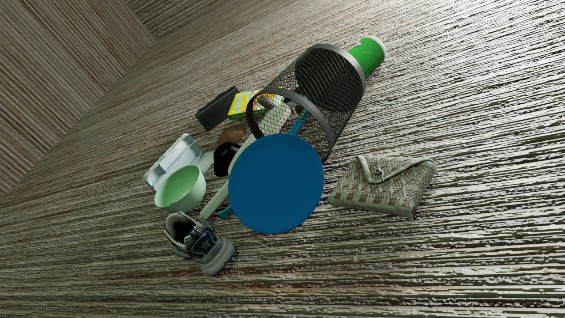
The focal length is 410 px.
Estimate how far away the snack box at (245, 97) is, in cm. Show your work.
Edges: (230, 107), (282, 99)
Real span across the line of sight: about 17.5 cm
Apparent span = sqrt((282 - 230)^2 + (107 - 99)^2) = 53 px
Depth = focal length * real span / apparent span = 410 * 17.5 / 53 = 135.4 cm
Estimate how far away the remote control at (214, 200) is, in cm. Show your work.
Edges: (227, 187), (200, 218)
Real span across the line of sight: about 10.3 cm
Apparent span = sqrt((227 - 200)^2 + (218 - 187)^2) = 41 px
Depth = focal length * real span / apparent span = 410 * 10.3 / 41 = 103.0 cm
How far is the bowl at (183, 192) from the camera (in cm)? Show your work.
Edges: (156, 191), (205, 191)
Real span across the line of sight: about 13.5 cm
Apparent span = 205 - 156 = 49 px
Depth = focal length * real span / apparent span = 410 * 13.5 / 49 = 113.0 cm
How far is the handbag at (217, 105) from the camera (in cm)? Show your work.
Edges: (199, 122), (239, 91)
Real span across the line of sight: about 18.7 cm
Apparent span = sqrt((239 - 199)^2 + (122 - 91)^2) = 51 px
Depth = focal length * real span / apparent span = 410 * 18.7 / 51 = 150.3 cm
